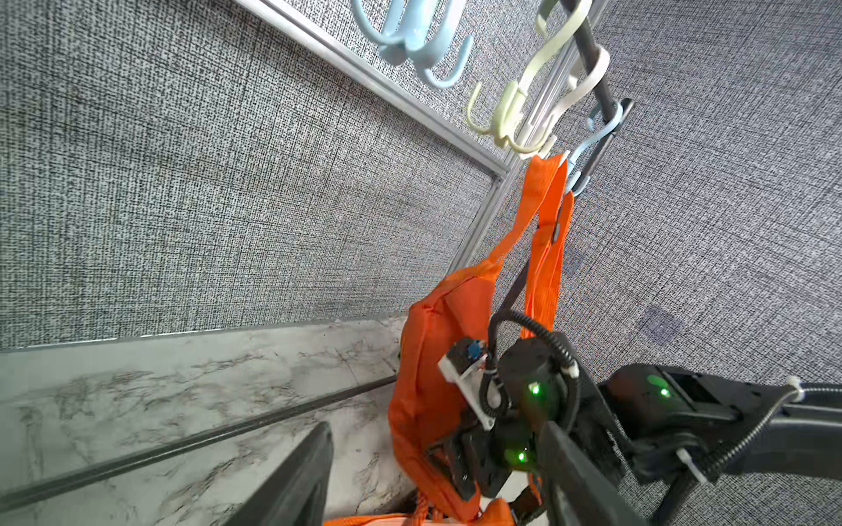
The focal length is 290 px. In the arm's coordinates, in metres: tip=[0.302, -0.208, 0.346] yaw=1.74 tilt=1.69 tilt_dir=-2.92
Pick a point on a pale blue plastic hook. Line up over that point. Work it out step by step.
Pale blue plastic hook: at (615, 121)
Where the gripper would land: below the image
Error right in the image ~ 0.165 m
Error up in the image ~ 0.350 m
Image right, in the arm's axes = (cos(yaw), sin(yaw)) = (cos(1.74), sin(1.74)) = (-0.168, 0.986)
Image up, in the arm's axes = (-sin(yaw), cos(yaw)) = (-0.986, -0.168)
Move = error right * image right + error up * image up = 0.165 * (-0.168, 0.986) + 0.350 * (-0.986, -0.168) = (-0.373, 0.104) m
Target = tip + move = (0.302, -0.208) + (-0.373, 0.104) = (-0.071, -0.104) m
Distance to move = sqrt((-0.373)**2 + 0.104**2) = 0.387 m
Lined up already (within 0.02 m)? 0.387 >= 0.02, so no
